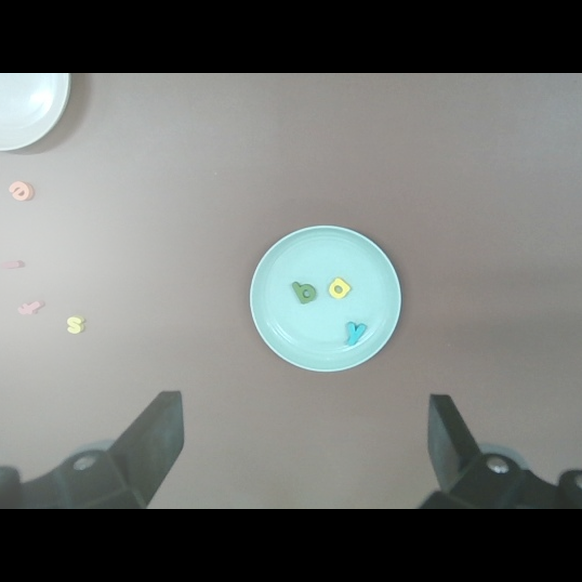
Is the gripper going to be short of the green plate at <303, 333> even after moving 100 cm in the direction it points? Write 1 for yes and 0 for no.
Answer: 0
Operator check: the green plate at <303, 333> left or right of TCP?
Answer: left
